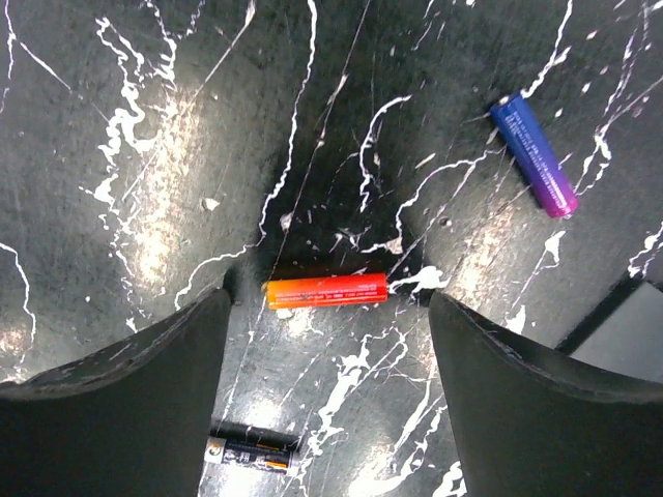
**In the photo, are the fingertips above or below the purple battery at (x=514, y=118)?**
Below

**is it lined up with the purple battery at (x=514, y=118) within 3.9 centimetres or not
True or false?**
False

